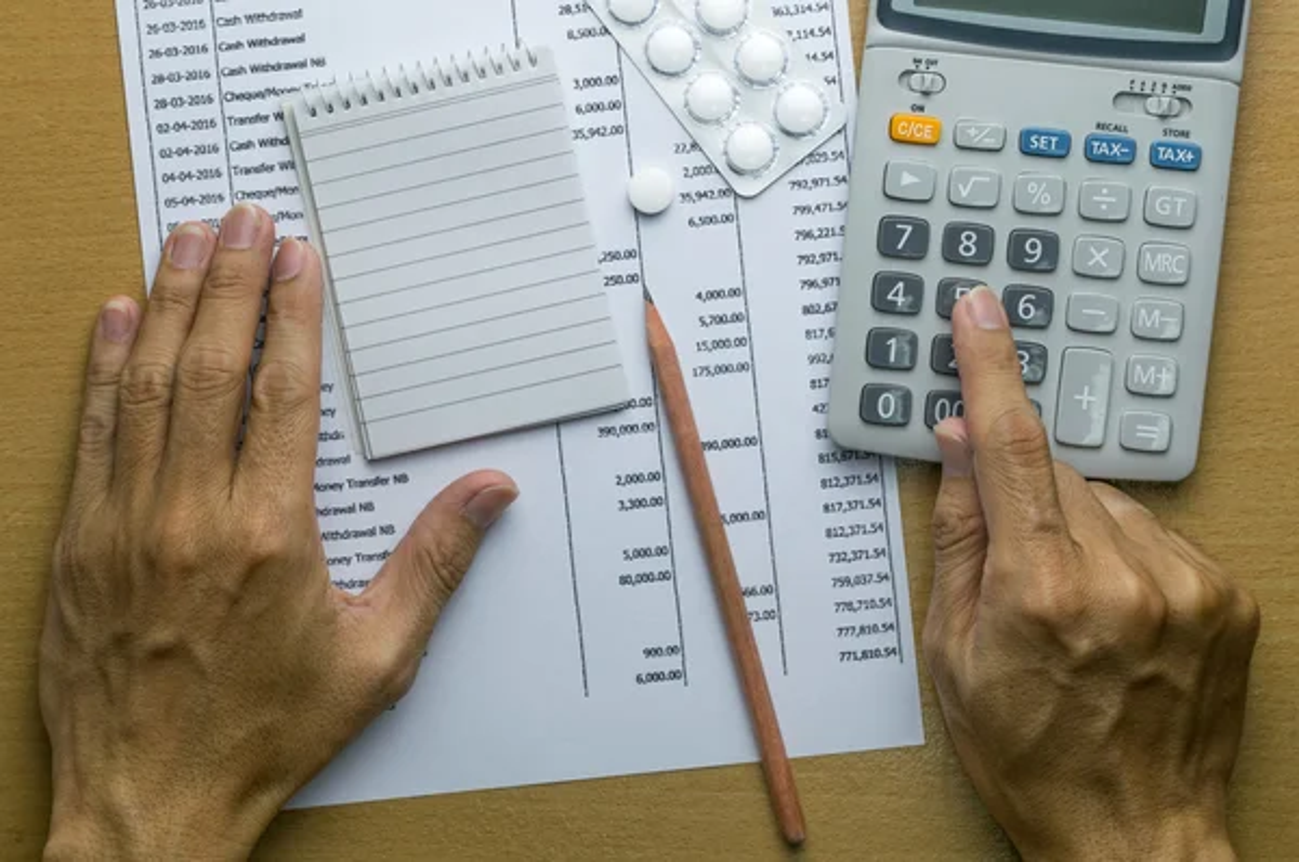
Operator: Where along the depth axis is the spiral notepad, counting from the camera in millimetres?
Robot: 695 mm
Operator: Give me the range from the camera to the spiral binding coil. Give it in millimetres.
Robot: 697 mm
Operator: Depth of the wooden pencil from the viewer in millimetres?
Robot: 697 mm
Operator: What depth would a depth sensor at the camera report for the spot at pixel column 715, row 596 in millimetres?
Robot: 703 mm
Operator: please estimate depth for the spot at pixel column 431, row 263
Give it in millimetres.
Robot: 695 mm
Operator: Is distance camera to the spot at pixel column 421, row 354 smaller than 420 mm?
Robot: no
Operator: What depth would a depth sensor at the camera report for the spot at pixel column 1235, row 540 in millimetres?
Robot: 702 mm
